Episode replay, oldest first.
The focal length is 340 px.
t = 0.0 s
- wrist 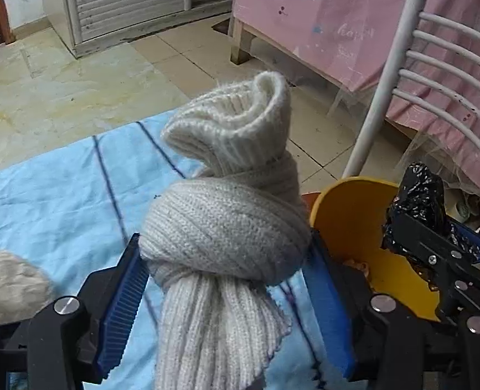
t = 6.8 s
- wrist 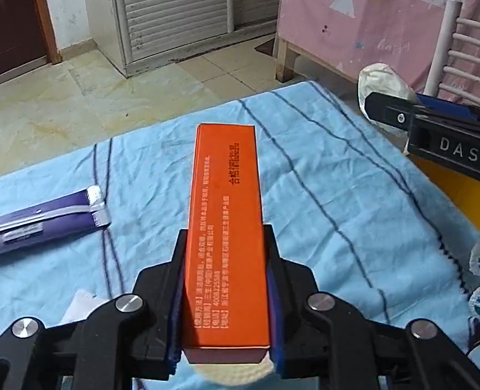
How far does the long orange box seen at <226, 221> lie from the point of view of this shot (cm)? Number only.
10.8
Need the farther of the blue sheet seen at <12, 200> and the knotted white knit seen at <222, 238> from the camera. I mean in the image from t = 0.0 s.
blue sheet
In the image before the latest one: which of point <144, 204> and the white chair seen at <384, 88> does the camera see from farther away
white chair seen at <384, 88>
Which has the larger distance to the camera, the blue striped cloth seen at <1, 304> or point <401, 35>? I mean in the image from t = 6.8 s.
point <401, 35>
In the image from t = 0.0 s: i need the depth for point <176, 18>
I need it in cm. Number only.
184.8
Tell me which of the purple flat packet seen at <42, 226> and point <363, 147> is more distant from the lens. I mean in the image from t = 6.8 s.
point <363, 147>
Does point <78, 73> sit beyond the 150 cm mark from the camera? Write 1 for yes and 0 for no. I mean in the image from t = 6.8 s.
1
